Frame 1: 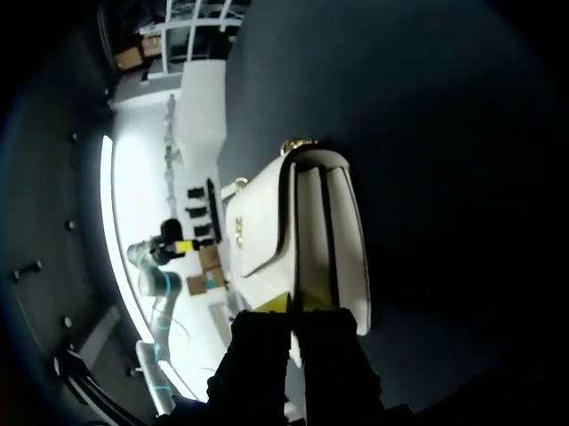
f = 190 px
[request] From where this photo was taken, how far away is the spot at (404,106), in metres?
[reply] roughly 0.070 m
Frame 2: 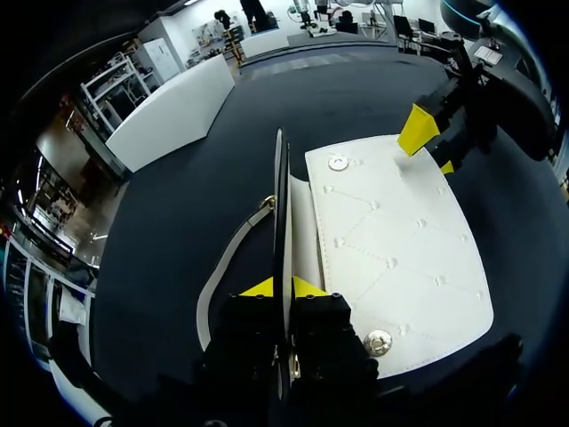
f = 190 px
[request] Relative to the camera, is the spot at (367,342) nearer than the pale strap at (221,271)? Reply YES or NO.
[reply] YES
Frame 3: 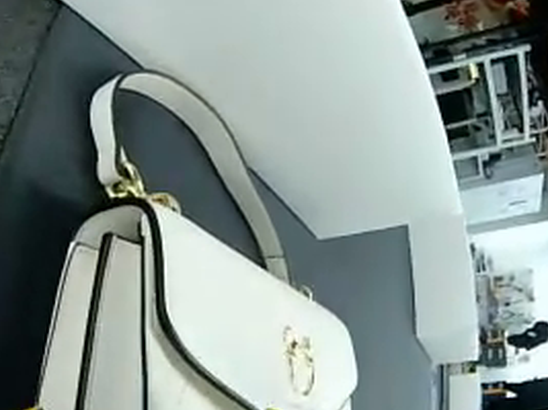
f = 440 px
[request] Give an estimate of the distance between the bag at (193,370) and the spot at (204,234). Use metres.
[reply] roughly 0.052 m
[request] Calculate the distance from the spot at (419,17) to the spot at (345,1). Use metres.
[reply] roughly 3.494 m
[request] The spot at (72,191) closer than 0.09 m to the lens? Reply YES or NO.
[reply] NO
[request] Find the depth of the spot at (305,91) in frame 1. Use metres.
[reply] roughly 0.138 m
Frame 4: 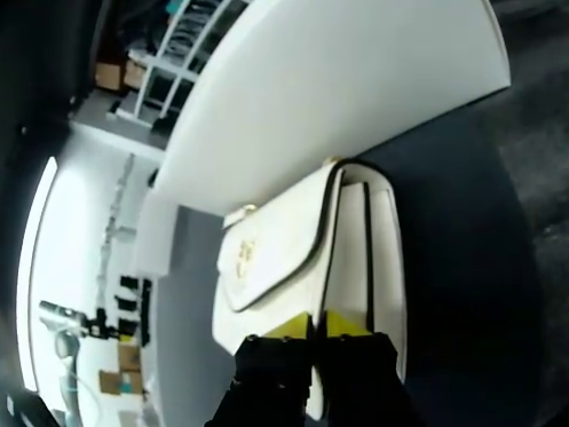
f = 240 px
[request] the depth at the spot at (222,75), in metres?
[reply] roughly 0.153 m
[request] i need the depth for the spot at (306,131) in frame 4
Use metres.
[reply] roughly 0.208 m
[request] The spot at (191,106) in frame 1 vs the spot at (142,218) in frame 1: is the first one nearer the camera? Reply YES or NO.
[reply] YES
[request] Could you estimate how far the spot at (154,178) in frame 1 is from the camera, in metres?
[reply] roughly 2.270 m
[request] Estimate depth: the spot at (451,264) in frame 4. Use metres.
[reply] roughly 0.124 m
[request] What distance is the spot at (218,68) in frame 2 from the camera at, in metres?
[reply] roughly 0.460 m
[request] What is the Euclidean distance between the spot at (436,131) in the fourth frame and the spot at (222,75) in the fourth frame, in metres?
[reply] roughly 0.167 m
